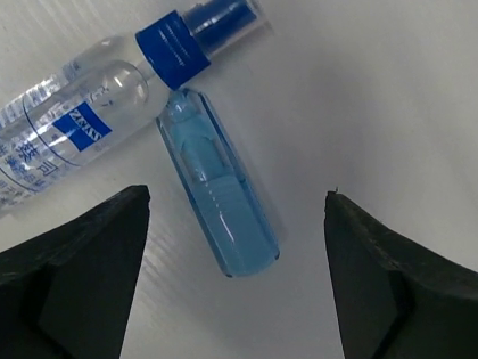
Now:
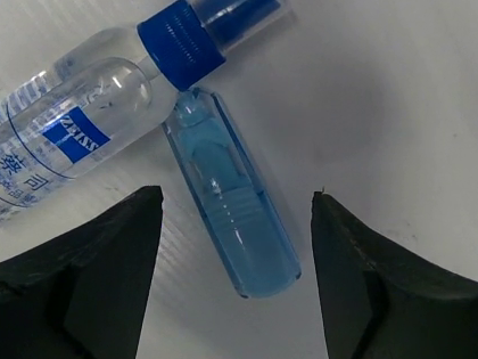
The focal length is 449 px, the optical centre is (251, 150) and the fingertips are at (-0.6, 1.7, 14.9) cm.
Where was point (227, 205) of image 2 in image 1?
[212, 191]
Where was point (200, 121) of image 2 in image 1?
[189, 117]
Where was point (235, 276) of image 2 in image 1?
[220, 257]
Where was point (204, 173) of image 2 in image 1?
[192, 163]
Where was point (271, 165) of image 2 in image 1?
[252, 157]
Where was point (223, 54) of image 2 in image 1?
[209, 58]
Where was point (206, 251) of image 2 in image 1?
[194, 234]
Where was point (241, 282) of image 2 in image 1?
[226, 262]
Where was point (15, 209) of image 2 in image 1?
[27, 192]
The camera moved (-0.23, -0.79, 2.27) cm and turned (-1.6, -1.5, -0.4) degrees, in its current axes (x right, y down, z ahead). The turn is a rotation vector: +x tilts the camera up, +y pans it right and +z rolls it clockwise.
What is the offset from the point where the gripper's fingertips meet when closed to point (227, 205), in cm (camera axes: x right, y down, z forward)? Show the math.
In image 1: (212, 191)
Lens distortion: small
Without the rotation = (212, 191) rotated by (1.6, 1.5, 0.4) degrees = (224, 178)
Parallax in y = 178 - 205 = -27 px
Pixels from centre = 178 - 150 = 28 px
Depth = (focal length · move down - pixels from centre · move ahead) / parallax = (449 · (-0.79) - 28 · 2.27) / (-27) = (-354.71 - 63.56) / (-27) = -418.27 / (-27) = 15.5 cm
Right of the camera = (x - centre x) · depth / focal length = (227 - 251) · 15.5 / 449 = -0.8 cm
Down from the camera = (y - centre y) · depth / focal length = (205 - 150) · 15.5 / 449 = 1.9 cm
From the fingertips = (right, down, depth) - fingertips = (-0.8, 1.9, 15.5) - (-0.6, 1.7, 14.9) = (-0.2, 0.2, 0.6) cm
Between the fingers? yes
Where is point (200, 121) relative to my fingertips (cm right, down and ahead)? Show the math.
In image 1: (189, 117)
Lens distortion: small
Without the rotation = (189, 117) rotated by (1.6, 1.5, 0.4) degrees = (201, 104)
Parallax in y = 104 - 121 = -17 px
Pixels from centre = 104 - 150 = -46 px
Depth = (focal length · move down - pixels from centre · move ahead) / parallax = (449 · (-0.79) - (-46) · 2.27) / (-17) = (-354.71 - (-104.42)) / (-17) = -250.29 / (-17) = 14.7 cm
Right of the camera = (x - centre x) · depth / focal length = (200 - 251) · 14.7 / 449 = -1.7 cm
Down from the camera = (y - centre y) · depth / focal length = (121 - 150) · 14.7 / 449 = -0.9 cm
From the fingertips = (right, down, depth) - fingertips = (-1.7, -0.9, 14.7) - (-0.6, 1.7, 14.9) = (-1.1, -2.6, -0.2) cm
Between the fingers? no
